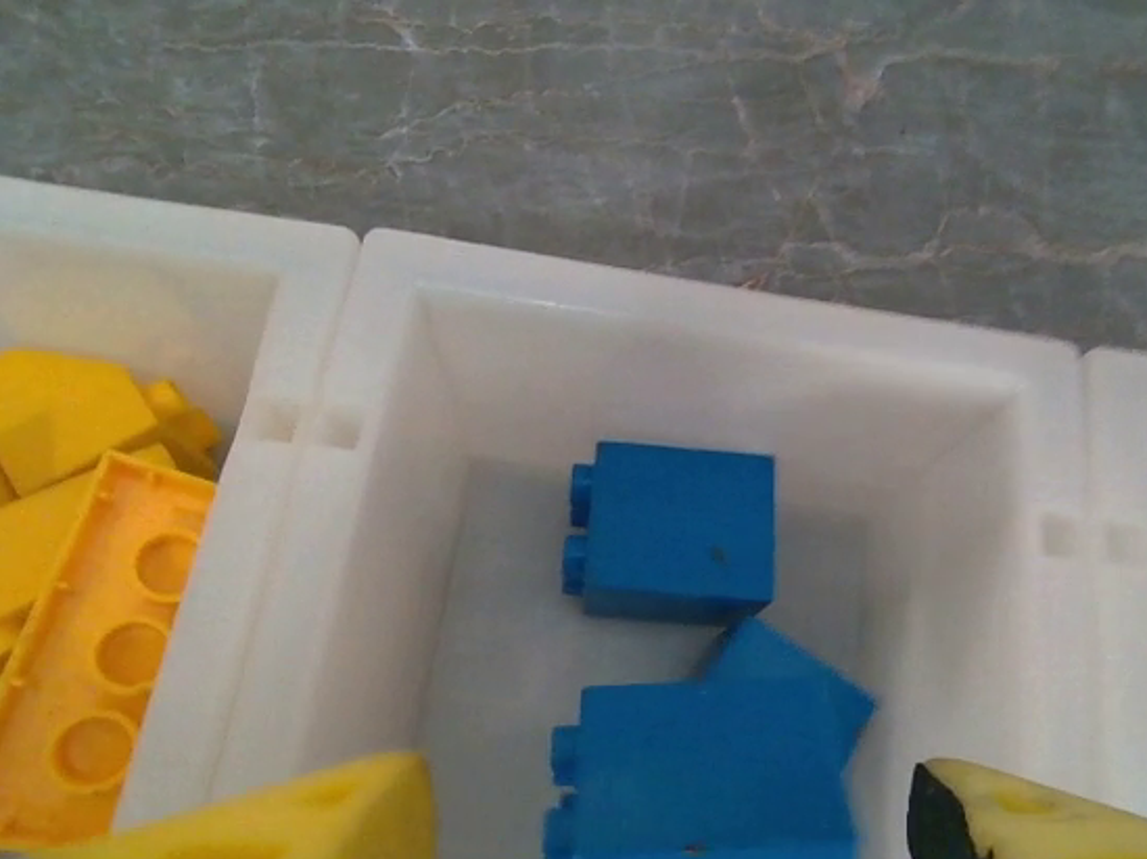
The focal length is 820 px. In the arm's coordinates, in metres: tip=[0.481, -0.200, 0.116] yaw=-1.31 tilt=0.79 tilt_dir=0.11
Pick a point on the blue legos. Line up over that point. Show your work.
Blue legos: pixel (707, 857)
Where the gripper would land: (641, 803)
Error right in the image ≈ 0.009 m
Error up in the image ≈ -0.008 m
Image right, in the arm's axes = (cos(yaw), sin(yaw)) = (cos(-1.31), sin(-1.31)) = (0.258, -0.966)
Image up, in the arm's axes = (-sin(yaw), cos(yaw)) = (0.966, 0.258)
Move = error right × image right + error up × image up = 0.009 × (0.258, -0.966) + (-0.008) × (0.966, 0.258) = (-0.005, -0.011) m
New position = tip + move = (0.481, -0.200) + (-0.005, -0.011) = (0.476, -0.211) m
Length of the move = √((-0.005)² + (-0.011)²) = 0.012 m
Lined up before moving (within 0.02 m)? 0.012 < 0.02, so yes
